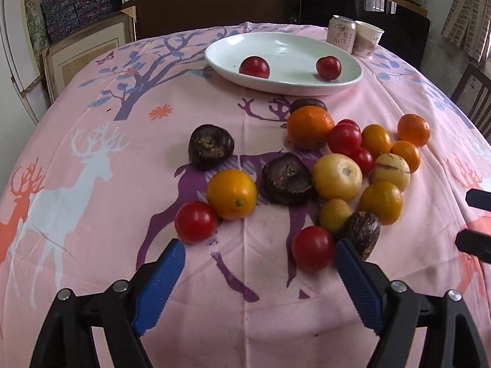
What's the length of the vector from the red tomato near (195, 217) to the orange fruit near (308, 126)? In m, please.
Approx. 0.121 m
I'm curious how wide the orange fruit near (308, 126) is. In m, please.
Approx. 0.039 m
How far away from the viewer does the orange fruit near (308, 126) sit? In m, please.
Approx. 0.185 m
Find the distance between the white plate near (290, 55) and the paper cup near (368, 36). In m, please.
Approx. 0.203 m
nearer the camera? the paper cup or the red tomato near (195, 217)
The red tomato
